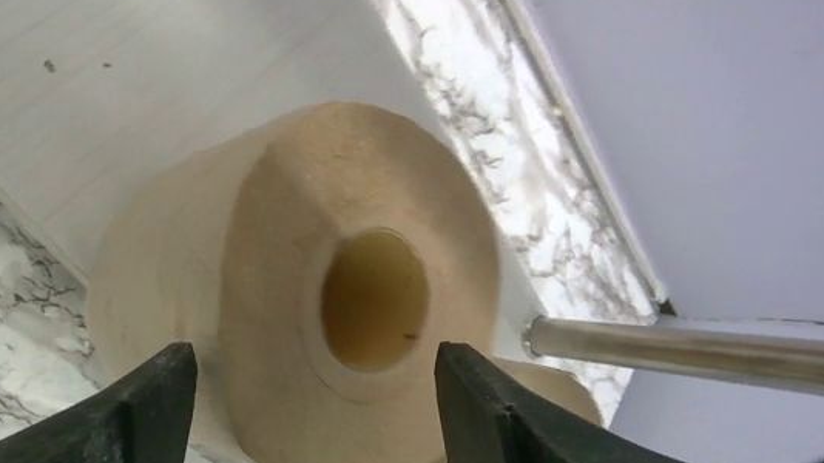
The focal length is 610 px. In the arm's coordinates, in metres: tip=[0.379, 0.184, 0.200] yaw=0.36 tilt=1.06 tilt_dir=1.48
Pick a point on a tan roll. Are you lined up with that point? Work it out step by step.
Tan roll: at (287, 383)
Where the gripper would land, going straight down: (292, 350)
Error right in the picture ≈ -0.001 m
Error up in the picture ≈ -0.009 m
Picture right, in the arm's axes = (cos(yaw), sin(yaw)) = (cos(0.36), sin(0.36)) = (0.936, 0.352)
Picture up, in the arm's axes = (-sin(yaw), cos(yaw)) = (-0.352, 0.936)
Move = error right × picture right + error up × picture up = -0.001 × (0.936, 0.352) + (-0.009) × (-0.352, 0.936) = (0.002, -0.009) m
New position = tip + move = (0.379, 0.184) + (0.002, -0.009) = (0.381, 0.175) m
Length of the move = √(0.002² + (-0.009)²) = 0.009 m
Lined up (within 0.02 m)? 0.009 < 0.02, so yes
